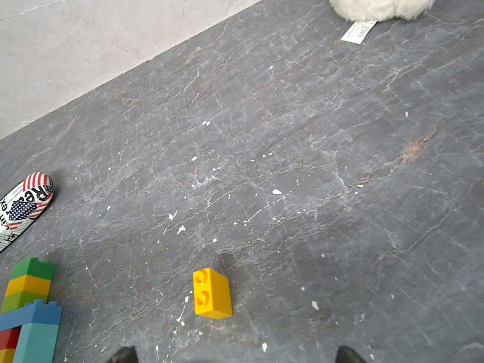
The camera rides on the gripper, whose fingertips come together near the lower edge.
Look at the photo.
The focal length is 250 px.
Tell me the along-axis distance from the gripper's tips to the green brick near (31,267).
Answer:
7.4 inches
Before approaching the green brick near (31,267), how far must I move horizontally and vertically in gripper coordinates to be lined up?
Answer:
10.2 inches left, 4.3 inches down
